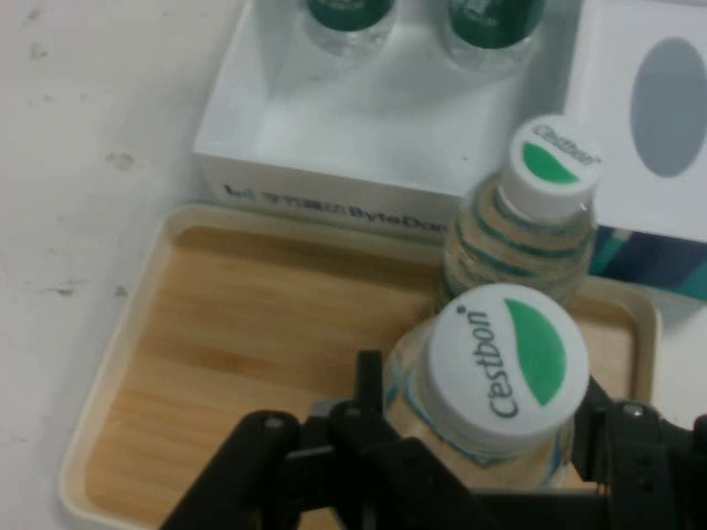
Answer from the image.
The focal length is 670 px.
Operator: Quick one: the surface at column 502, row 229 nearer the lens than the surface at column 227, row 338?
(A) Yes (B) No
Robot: A
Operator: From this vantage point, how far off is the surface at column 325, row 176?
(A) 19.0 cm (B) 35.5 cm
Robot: B
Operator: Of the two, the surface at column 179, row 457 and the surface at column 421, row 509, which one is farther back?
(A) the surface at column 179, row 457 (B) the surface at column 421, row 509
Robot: A
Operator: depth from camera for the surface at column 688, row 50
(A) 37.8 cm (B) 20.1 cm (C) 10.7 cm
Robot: A
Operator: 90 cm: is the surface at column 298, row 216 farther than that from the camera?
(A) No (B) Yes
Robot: A
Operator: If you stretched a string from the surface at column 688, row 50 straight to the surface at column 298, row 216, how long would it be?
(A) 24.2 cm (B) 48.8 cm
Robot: A
